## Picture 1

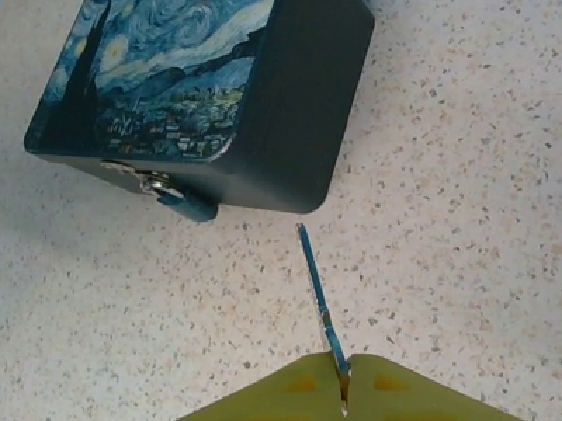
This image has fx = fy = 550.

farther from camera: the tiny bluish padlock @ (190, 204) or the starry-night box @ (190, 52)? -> the tiny bluish padlock
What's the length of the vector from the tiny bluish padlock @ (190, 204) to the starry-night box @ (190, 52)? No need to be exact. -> 85mm
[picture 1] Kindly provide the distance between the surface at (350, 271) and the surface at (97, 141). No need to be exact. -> 143mm
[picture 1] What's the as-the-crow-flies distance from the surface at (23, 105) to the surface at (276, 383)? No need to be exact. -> 527mm
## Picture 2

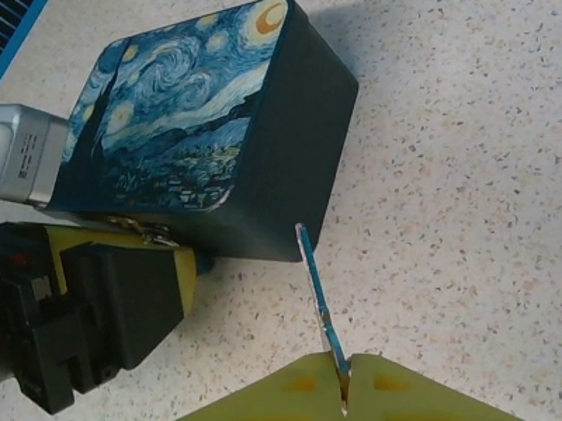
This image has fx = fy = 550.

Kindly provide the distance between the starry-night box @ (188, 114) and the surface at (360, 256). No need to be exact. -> 117mm
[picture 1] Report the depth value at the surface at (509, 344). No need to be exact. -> 204mm
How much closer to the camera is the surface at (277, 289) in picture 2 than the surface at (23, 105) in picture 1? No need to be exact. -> 227mm
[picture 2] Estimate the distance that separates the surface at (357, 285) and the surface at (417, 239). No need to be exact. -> 38mm
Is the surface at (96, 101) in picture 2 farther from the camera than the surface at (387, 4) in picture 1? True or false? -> true
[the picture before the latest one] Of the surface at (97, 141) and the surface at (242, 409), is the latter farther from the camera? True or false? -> false
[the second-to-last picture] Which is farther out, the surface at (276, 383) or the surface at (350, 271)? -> the surface at (350, 271)
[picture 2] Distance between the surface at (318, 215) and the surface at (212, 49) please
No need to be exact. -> 109mm
